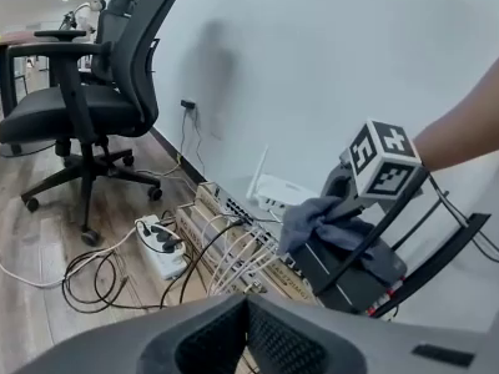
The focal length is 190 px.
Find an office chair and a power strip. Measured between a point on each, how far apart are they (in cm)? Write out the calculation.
Office chair: pixel (97, 95), depth: about 53.7 cm
Power strip: pixel (157, 241), depth: about 53.4 cm
Difference in the image plane: about 58.4 cm
Depth difference = 53.7 - 53.4 = 0.3 cm
Distance = sqrt(difference in the image plane^2 + depth difference^2) = sqrt(58.4^2 + 0.3^2) = 58.4 cm
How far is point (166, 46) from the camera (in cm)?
103.2
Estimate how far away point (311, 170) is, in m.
0.560
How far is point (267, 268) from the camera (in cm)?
39.6
